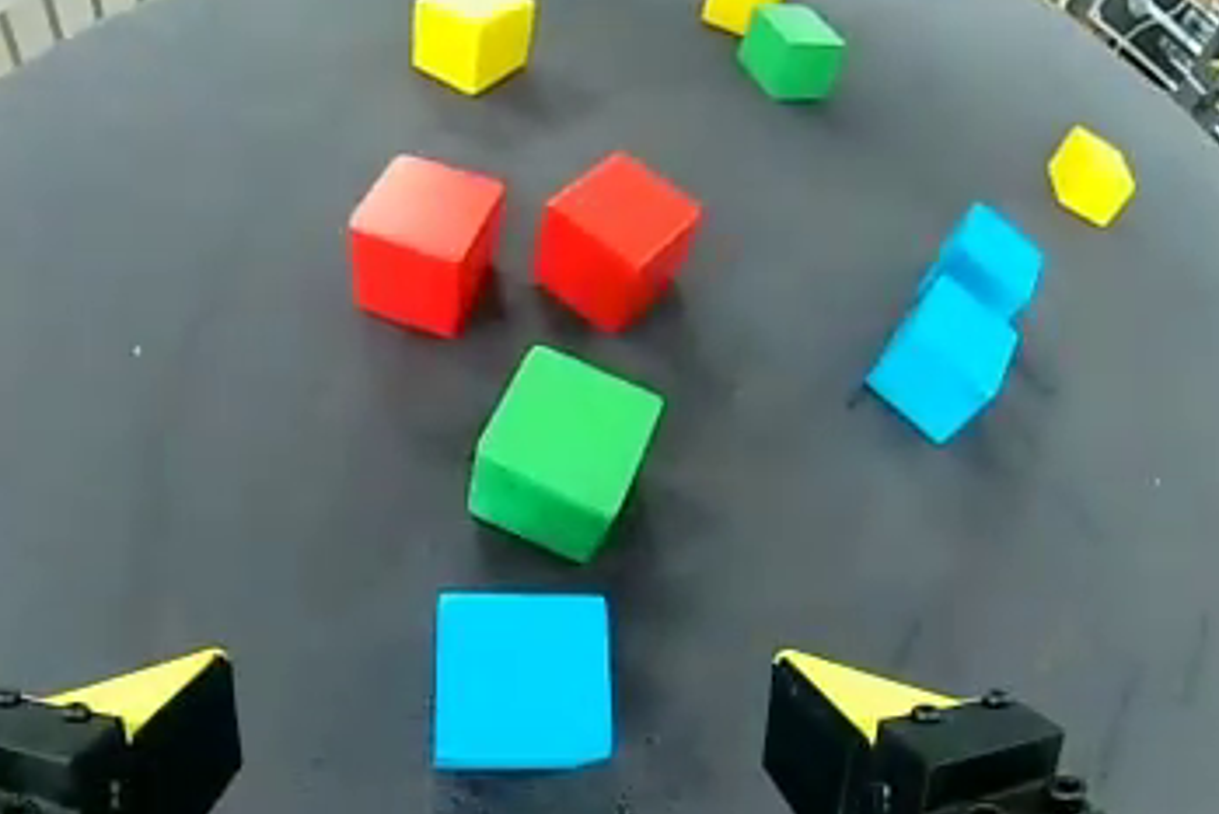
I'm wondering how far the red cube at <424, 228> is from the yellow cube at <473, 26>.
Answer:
~9.9 cm
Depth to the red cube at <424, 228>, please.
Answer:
~16.8 cm
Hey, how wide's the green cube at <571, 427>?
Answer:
~3.0 cm
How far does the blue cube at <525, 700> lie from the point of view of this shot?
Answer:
~11.8 cm
